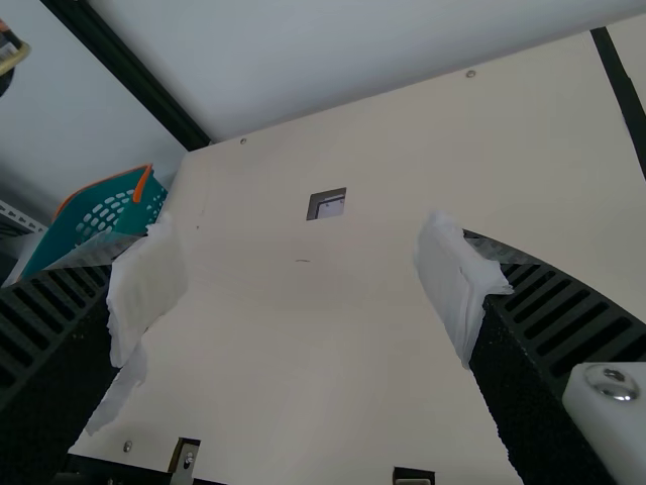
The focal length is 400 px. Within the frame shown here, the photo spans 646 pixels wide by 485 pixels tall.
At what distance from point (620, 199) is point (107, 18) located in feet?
2.679

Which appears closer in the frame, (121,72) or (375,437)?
(375,437)

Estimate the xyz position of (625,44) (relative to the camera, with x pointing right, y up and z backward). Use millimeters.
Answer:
(387, 252, -503)

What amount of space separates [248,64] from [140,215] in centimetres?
35.1

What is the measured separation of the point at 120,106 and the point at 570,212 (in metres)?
0.858

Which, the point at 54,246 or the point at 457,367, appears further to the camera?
the point at 54,246

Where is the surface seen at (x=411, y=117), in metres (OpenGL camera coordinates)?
(0.134, 0.190, -0.606)

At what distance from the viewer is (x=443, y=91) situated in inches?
23.78

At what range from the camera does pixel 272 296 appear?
0.553 meters

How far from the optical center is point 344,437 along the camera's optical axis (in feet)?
1.355

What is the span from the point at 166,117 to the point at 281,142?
26.5 centimetres

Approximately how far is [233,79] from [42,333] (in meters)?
0.760

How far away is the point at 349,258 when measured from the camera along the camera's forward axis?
1.730 ft

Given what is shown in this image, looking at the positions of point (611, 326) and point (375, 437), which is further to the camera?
point (375, 437)

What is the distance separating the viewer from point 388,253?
19.85 inches

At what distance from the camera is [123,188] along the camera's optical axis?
35.23 inches

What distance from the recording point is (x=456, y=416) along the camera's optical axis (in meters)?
0.377

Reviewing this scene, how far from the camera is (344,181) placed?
0.603 meters

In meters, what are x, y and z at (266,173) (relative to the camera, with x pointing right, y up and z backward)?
(-0.100, 0.121, -0.698)

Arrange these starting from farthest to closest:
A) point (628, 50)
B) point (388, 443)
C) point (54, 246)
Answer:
point (54, 246), point (628, 50), point (388, 443)

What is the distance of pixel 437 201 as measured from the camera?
1.674 ft

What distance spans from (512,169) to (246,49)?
487mm

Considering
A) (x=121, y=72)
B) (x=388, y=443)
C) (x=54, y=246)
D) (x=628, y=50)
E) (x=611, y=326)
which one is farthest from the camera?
(x=54, y=246)
